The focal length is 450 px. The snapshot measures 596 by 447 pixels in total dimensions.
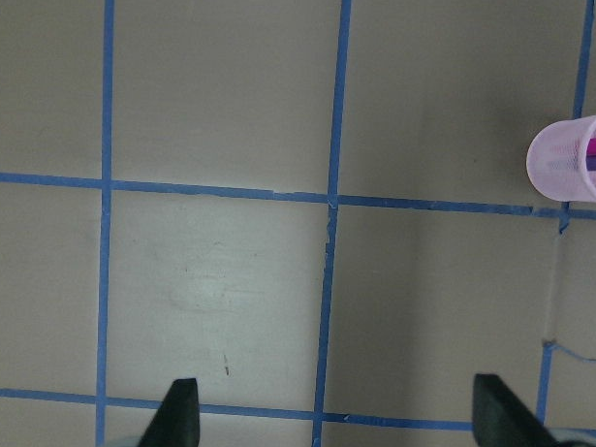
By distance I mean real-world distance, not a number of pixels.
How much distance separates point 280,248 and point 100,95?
24.7cm

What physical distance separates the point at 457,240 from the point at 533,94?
167mm

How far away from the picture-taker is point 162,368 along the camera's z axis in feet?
1.622

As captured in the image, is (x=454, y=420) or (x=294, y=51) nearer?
(x=294, y=51)

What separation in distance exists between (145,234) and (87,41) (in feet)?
0.680

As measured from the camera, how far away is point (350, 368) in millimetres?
489

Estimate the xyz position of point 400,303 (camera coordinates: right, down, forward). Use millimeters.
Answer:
(110, 85, 482)

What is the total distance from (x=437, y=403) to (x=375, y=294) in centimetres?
14.0

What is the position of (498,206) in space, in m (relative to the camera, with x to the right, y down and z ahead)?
(0.209, -0.018, 0.469)

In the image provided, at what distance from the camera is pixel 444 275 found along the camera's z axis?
0.478 m

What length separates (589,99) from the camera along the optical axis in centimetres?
45.7

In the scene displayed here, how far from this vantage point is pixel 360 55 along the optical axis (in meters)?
0.459

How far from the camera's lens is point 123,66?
1.525 feet

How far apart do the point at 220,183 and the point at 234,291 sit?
0.116 metres

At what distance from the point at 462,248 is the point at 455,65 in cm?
18.9

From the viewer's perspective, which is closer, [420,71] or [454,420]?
[420,71]

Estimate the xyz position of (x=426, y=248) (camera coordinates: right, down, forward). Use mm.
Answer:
(136, 27, 476)

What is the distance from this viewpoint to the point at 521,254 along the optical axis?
474 millimetres

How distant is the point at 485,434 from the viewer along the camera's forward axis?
5.33 inches

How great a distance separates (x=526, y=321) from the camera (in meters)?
0.480
